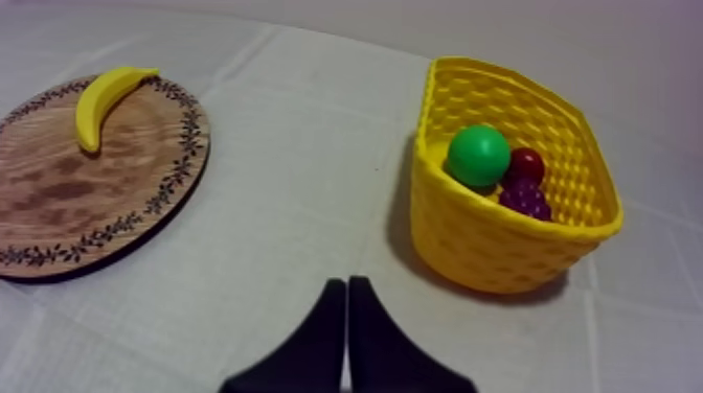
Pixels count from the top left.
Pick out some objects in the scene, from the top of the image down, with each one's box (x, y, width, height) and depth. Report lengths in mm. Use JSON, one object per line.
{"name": "yellow basket", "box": [411, 57, 212, 237], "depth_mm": 272}
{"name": "yellow banana", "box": [75, 67, 84, 86], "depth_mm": 374}
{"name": "round wooden board", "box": [0, 76, 209, 203], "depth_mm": 296}
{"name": "green ball", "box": [447, 125, 64, 62], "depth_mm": 377}
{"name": "red ball", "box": [502, 147, 43, 40], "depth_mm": 397}
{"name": "purple grape bunch", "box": [499, 178, 52, 44], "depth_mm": 350}

